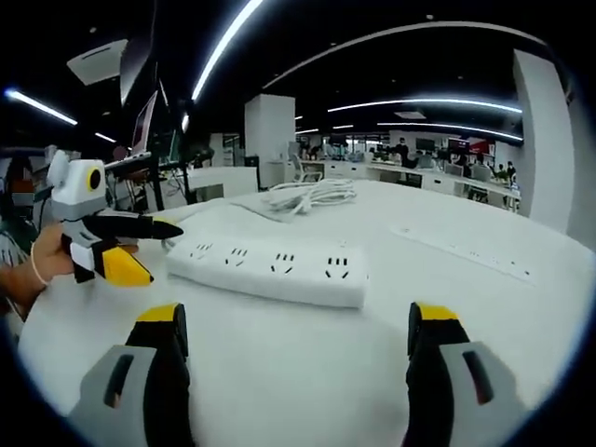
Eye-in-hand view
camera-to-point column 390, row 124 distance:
463.0 centimetres
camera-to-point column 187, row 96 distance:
342.7 centimetres
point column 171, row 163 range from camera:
123.6 centimetres
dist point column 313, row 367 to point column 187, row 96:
523.5 centimetres
